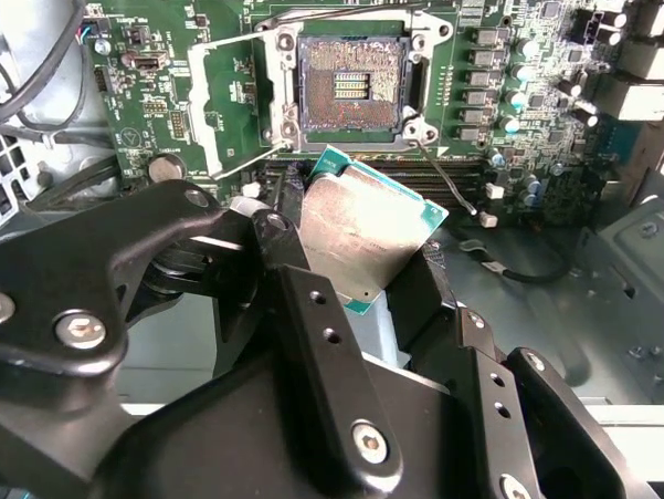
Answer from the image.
Between the cpu cover at (233, 94) and the spot at (454, 229), the one that comes first in depth is the cpu cover at (233, 94).
The estimated depth of the spot at (635, 357) from the camera is 19.9 centimetres.
Ranking the spot at (598, 142) and the spot at (423, 234) by depth, the farther comes out as the spot at (598, 142).
